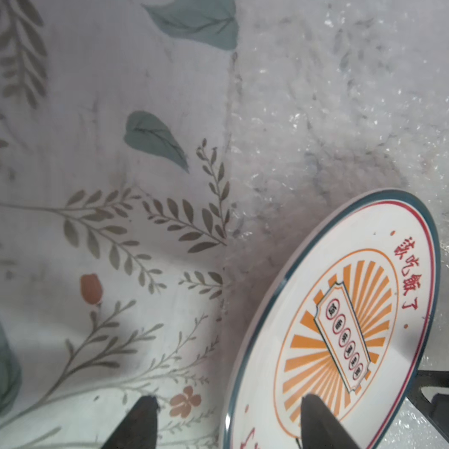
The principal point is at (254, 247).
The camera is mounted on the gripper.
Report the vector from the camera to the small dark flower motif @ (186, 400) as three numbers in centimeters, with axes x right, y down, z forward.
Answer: (-2.0, 5.6, 11.3)
